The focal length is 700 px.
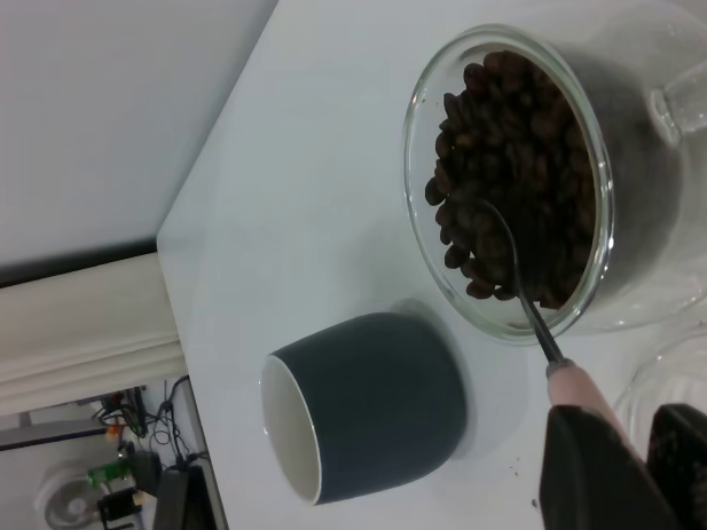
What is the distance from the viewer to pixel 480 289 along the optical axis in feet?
0.711

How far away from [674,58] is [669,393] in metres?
0.115

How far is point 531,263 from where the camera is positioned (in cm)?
20.1

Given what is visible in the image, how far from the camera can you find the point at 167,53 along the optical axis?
0.509m

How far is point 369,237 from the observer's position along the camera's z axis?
16.58 inches

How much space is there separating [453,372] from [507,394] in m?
0.035

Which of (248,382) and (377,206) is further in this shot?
(248,382)

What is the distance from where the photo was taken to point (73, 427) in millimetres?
1858

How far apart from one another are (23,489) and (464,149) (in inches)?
111.83

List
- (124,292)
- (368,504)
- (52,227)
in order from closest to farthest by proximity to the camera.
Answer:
(368,504)
(52,227)
(124,292)

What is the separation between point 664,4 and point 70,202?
0.649m

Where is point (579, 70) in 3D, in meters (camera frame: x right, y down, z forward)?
(0.053, -0.046, 0.165)

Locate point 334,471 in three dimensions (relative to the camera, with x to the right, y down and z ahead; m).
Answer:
(-0.009, 0.097, 0.327)

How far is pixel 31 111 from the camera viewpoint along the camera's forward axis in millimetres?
537

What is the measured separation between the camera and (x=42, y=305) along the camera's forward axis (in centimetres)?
87.9

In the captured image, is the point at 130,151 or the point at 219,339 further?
the point at 219,339

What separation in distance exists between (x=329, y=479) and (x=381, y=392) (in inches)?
1.86

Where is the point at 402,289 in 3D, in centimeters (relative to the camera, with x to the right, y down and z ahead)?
(2.8, 1.4, 39.9)

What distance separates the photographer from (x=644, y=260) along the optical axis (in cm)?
18.6

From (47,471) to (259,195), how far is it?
8.124 feet

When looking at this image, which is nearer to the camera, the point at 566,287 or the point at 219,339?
the point at 566,287

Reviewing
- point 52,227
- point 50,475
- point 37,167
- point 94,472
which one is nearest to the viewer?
point 37,167

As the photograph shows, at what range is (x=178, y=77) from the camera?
21.49 inches
